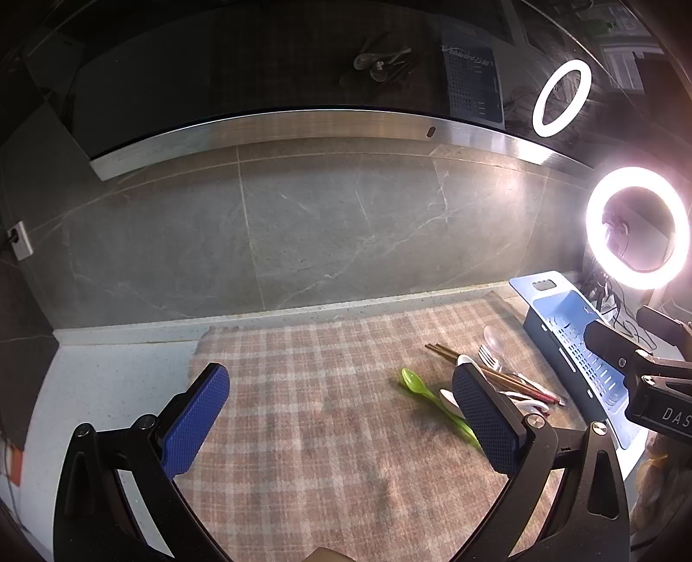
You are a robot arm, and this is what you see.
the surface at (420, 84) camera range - 46.8 cm
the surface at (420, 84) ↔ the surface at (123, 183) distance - 63.4 cm
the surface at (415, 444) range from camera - 24.8 cm
